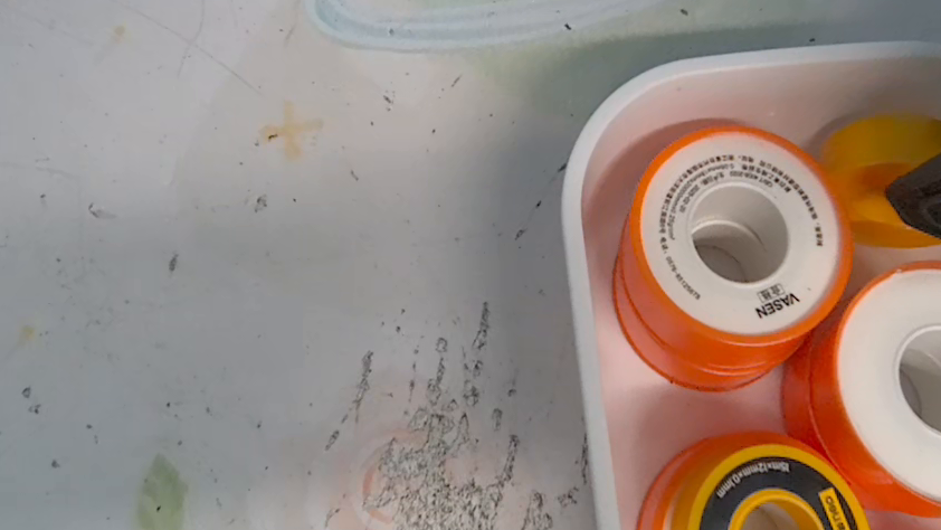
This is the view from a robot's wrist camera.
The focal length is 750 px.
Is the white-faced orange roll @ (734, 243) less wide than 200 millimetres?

Yes.

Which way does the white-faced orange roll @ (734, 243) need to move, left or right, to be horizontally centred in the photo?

Left.

